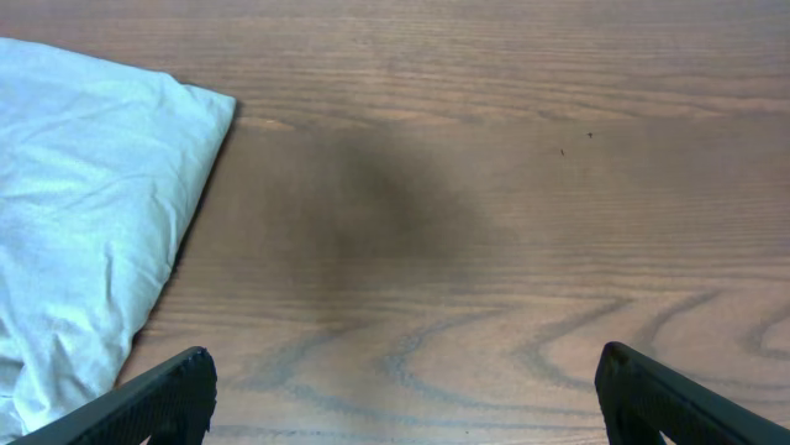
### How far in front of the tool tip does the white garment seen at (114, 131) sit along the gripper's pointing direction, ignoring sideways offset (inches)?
Approx. 9.2in.

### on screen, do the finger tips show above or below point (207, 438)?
The finger tips appear above point (207, 438) in the picture.

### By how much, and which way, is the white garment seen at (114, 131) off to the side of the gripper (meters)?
0.218m to the left, roughly.

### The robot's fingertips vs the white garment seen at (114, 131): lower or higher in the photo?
The robot's fingertips are lower in the photo.

